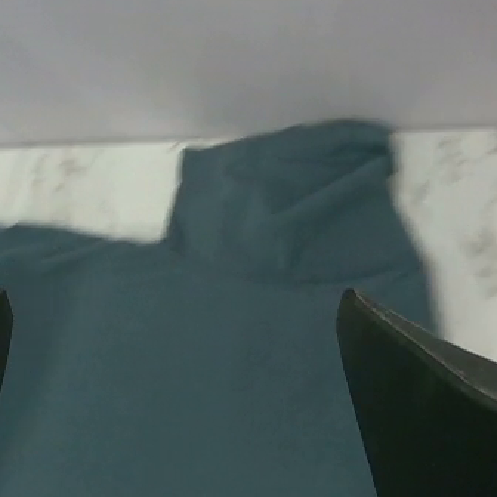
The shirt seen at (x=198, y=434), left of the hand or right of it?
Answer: right
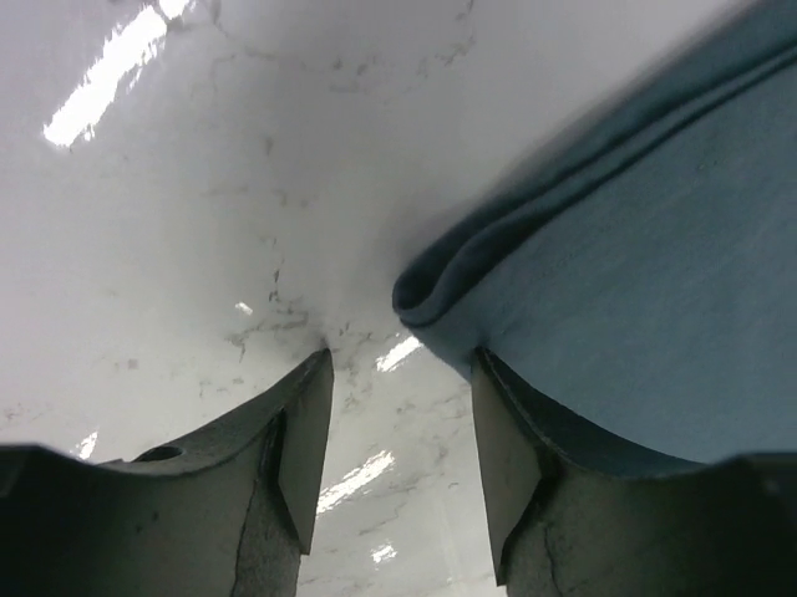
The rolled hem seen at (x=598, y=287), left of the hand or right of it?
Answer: right
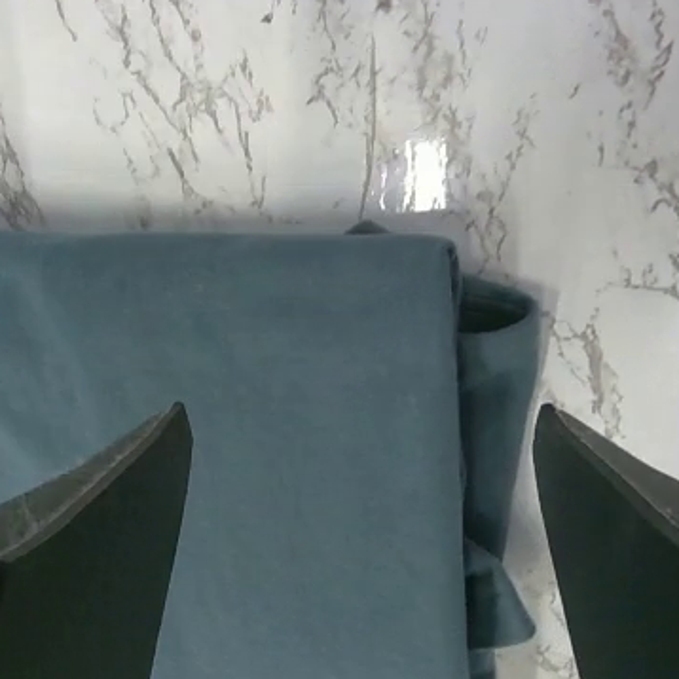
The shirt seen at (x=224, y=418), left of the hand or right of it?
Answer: left
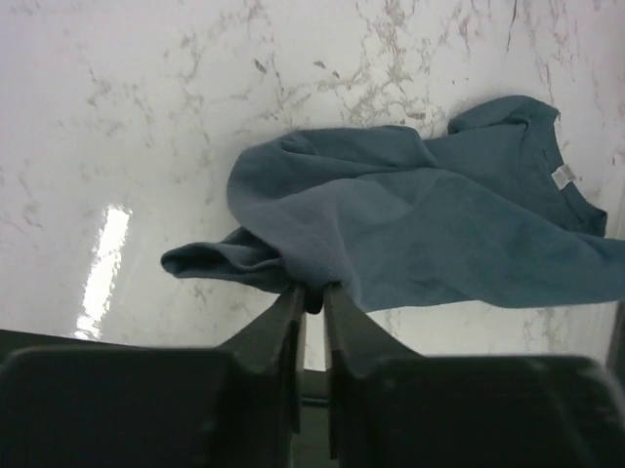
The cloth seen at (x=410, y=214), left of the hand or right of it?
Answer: right
